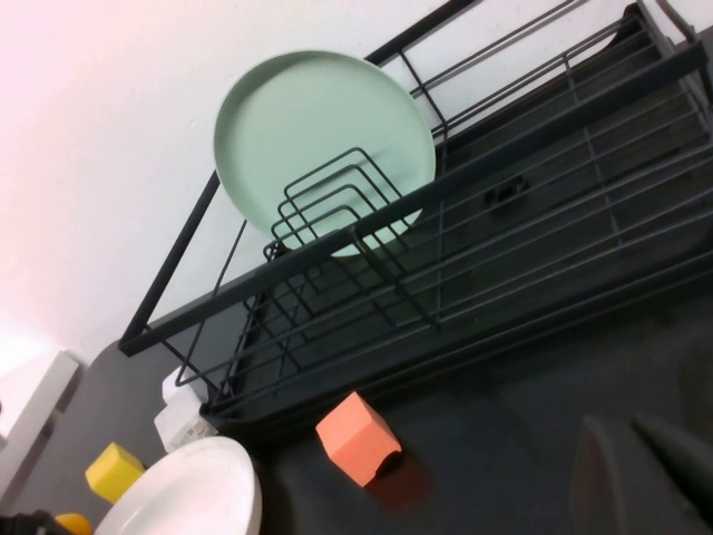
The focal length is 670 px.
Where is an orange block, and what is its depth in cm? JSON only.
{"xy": [358, 439], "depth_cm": 43.6}
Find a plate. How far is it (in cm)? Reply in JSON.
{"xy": [305, 108], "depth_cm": 58.9}
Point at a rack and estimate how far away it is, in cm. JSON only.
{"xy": [565, 208], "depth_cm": 50.6}
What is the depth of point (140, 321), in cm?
52.8
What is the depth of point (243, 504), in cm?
47.6
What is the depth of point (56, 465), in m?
0.746
